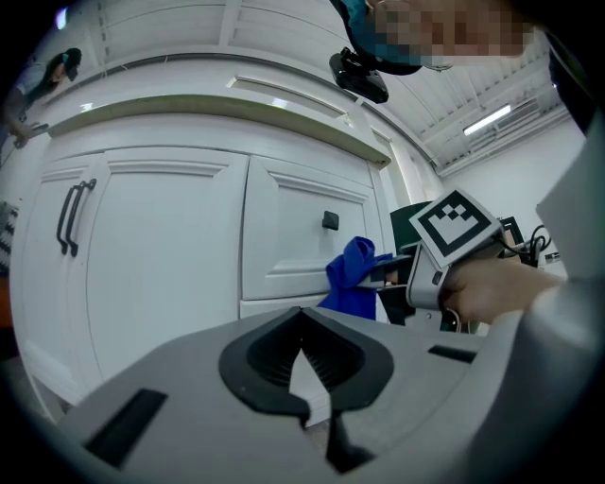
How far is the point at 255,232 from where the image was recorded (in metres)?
0.193

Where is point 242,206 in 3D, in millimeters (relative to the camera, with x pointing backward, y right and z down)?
(-192, -83, -51)

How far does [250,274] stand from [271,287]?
1.31 inches

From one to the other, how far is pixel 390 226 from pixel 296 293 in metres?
0.292

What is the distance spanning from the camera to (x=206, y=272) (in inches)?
6.32

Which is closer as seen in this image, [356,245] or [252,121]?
[356,245]

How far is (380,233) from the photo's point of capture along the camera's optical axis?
304 mm

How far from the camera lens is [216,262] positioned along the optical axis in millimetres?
167

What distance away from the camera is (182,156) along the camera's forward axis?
16.5cm

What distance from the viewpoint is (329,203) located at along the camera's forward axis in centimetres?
26.3

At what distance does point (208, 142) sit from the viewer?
184 millimetres

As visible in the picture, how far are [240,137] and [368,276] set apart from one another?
30.2 centimetres

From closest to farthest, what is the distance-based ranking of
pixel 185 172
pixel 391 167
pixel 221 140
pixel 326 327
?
pixel 326 327 < pixel 185 172 < pixel 221 140 < pixel 391 167

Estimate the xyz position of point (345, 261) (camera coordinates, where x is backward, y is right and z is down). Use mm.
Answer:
(-187, 61, 26)

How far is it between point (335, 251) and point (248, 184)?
182 mm

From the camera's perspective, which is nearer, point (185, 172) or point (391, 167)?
point (185, 172)

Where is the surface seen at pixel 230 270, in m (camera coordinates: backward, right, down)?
(-0.171, -0.091, 0.037)

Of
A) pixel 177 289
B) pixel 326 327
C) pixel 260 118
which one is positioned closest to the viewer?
pixel 326 327

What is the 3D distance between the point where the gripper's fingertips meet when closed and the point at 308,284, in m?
0.100

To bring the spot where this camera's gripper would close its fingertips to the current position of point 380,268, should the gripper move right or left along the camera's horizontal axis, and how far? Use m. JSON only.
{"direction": "right", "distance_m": 0.087}

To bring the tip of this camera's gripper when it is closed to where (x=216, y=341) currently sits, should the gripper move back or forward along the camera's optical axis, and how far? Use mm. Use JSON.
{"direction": "back", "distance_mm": 52}

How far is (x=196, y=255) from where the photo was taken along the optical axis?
15.9 centimetres

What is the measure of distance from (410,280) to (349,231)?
0.575ft

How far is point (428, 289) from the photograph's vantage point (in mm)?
92

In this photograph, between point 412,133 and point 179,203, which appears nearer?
point 179,203

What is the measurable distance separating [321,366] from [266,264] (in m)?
0.139

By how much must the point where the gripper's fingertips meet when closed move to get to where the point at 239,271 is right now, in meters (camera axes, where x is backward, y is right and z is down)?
(-0.066, -0.087, -0.015)
